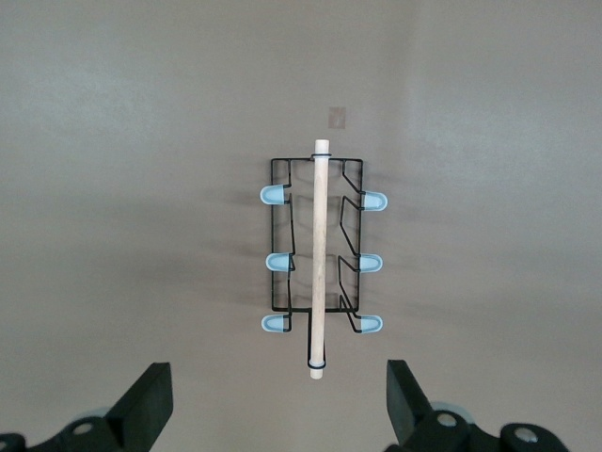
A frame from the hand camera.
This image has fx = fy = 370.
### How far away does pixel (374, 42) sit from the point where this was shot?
About 492 mm from the camera.

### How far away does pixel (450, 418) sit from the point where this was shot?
About 102 mm from the camera.

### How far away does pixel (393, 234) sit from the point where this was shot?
About 538 mm from the camera.

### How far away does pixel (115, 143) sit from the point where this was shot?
About 521 mm from the camera.

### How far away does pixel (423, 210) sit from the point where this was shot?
About 531 mm from the camera.

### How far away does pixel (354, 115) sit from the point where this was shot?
About 509 mm from the camera.

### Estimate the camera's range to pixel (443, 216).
Pixel (443, 216) sits about 532 mm away.

